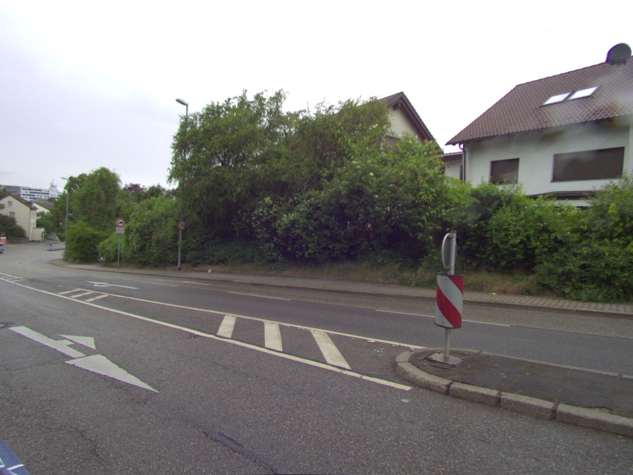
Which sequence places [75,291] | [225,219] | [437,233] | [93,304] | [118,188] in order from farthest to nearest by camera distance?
[118,188]
[225,219]
[437,233]
[75,291]
[93,304]

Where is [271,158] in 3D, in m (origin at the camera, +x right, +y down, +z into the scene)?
(-2.17, -3.69, 18.79)

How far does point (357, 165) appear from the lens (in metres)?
14.7

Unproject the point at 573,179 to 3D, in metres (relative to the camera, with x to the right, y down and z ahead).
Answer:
(12.44, -2.74, 19.79)

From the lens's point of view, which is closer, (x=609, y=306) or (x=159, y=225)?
(x=609, y=306)

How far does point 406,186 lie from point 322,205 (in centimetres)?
398

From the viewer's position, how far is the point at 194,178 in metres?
20.7

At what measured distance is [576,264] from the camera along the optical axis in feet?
37.7

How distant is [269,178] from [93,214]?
34.1 m

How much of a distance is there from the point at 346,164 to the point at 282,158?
2956mm

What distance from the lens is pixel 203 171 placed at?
19936mm

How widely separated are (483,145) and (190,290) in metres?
18.8

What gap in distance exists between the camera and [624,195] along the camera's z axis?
1141 centimetres

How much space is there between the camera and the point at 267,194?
19.1 metres

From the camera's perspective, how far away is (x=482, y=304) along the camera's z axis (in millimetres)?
11040

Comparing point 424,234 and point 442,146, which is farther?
point 442,146

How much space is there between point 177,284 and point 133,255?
14920 mm

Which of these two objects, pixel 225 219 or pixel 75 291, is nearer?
pixel 75 291

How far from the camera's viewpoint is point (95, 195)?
43.5 m

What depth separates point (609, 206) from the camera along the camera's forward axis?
1217 cm

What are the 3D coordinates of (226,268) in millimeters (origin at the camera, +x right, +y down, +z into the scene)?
(-4940, 1652, 21507)

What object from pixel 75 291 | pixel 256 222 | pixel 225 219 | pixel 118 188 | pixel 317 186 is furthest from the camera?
pixel 118 188

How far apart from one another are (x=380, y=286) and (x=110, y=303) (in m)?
8.82
